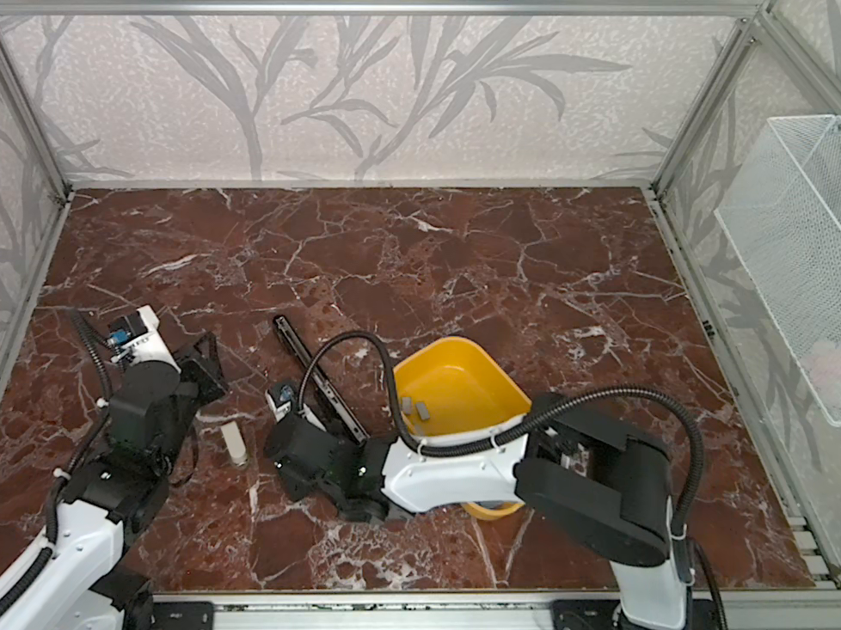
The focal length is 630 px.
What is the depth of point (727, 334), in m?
1.09
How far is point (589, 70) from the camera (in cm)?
108.8
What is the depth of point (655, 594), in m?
0.59
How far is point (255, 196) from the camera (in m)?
1.23
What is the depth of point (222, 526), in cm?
83.9
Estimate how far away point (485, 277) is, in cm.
110.7
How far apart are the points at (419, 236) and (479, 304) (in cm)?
17.3
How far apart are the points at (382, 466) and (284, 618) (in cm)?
29.0
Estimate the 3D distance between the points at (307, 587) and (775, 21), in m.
1.04
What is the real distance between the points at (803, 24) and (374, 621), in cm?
101.5
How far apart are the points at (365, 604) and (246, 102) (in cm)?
80.7
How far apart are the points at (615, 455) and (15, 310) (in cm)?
98.9
